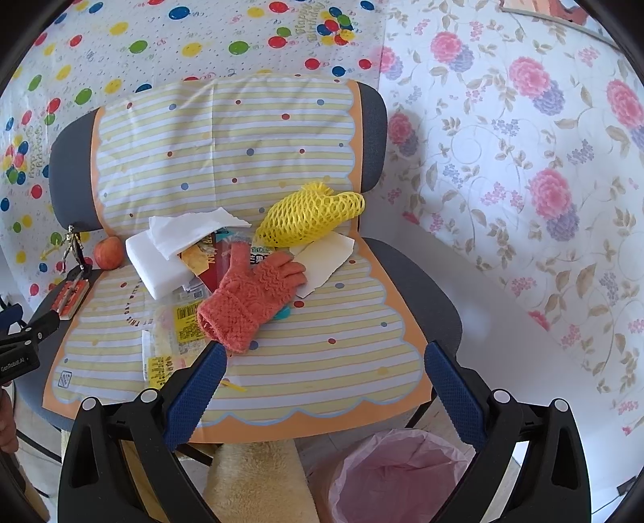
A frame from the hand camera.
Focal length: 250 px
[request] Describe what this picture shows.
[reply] A gripper's view of a dark chair draped with a striped, orange-edged sheet, holding a knit glove, a yellow mesh item, white pieces and plastic packaging, with a lined bin below and patterned walls behind.
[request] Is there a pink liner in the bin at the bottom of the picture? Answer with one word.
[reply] Yes
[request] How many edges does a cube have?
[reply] Twelve edges
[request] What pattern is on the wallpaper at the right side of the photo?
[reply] It has pink and bluish-purple flowers with curling vines and leaves on a white background.
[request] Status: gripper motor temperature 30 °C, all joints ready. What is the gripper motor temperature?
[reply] 30 °C
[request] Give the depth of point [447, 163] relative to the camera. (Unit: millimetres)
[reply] Approximately 566 mm.
